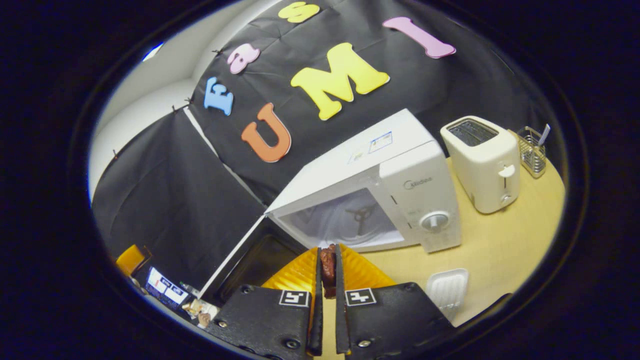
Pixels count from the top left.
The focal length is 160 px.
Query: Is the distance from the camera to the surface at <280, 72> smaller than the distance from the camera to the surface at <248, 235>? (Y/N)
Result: N.
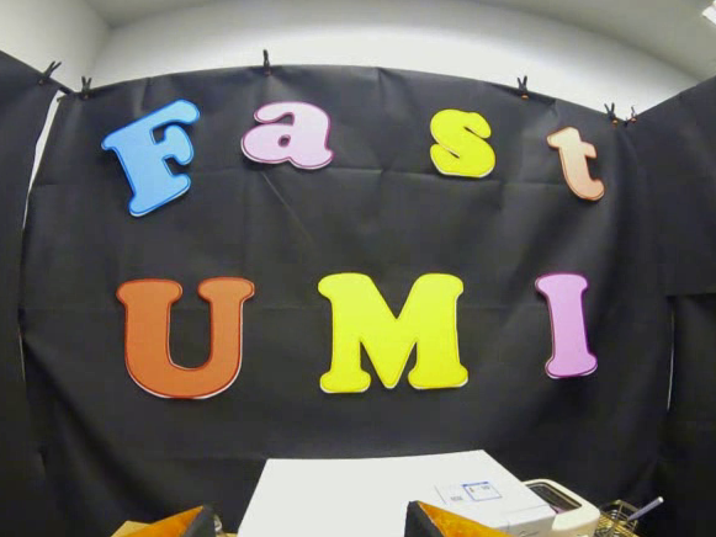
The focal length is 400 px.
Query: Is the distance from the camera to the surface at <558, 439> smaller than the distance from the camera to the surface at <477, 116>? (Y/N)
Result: Y.
